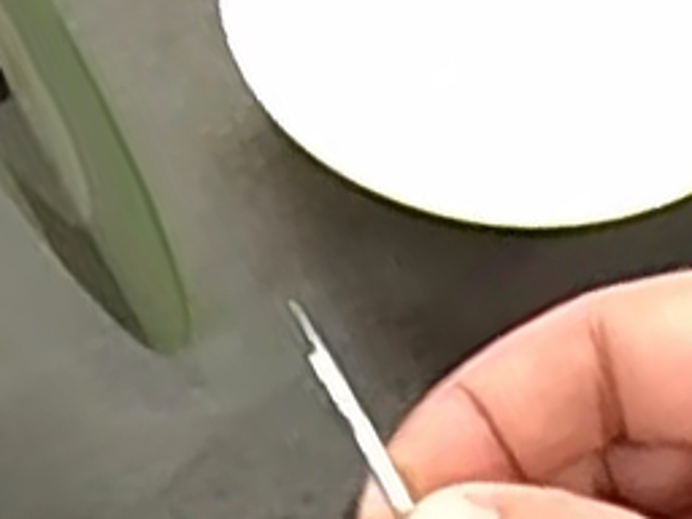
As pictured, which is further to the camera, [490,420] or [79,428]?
[79,428]

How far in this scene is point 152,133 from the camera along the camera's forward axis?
31.8 cm

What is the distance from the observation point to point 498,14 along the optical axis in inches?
11.71

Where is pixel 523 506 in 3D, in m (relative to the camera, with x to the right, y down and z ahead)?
(0.022, 0.031, 0.217)

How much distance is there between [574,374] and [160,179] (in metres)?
0.109

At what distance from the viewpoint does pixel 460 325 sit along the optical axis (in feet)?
0.967

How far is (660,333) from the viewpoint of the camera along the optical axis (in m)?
0.227

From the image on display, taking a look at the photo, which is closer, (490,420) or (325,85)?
(490,420)

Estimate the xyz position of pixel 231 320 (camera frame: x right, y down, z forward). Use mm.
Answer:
(-19, 10, 300)

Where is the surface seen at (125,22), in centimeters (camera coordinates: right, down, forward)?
(-4.1, -4.4, 33.1)

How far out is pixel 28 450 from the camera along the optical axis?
0.957 ft

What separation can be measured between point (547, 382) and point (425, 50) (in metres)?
0.083

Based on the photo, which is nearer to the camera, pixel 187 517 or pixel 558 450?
pixel 558 450

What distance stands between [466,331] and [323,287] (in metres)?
0.027

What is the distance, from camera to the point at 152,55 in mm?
326

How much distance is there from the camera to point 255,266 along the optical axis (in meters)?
0.305

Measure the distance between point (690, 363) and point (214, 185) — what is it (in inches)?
4.53

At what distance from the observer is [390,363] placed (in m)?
0.294

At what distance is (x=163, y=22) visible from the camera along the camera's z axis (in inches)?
13.00

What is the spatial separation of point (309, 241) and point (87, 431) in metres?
0.050
